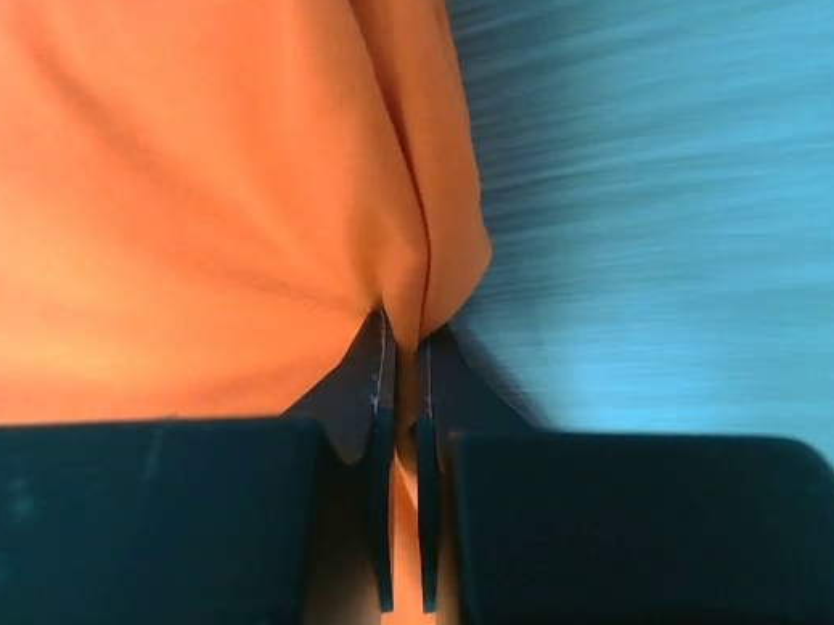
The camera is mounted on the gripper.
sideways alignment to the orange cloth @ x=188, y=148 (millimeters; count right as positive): -48
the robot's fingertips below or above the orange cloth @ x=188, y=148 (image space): below
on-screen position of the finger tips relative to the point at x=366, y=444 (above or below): above
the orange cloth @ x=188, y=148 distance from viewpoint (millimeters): 135
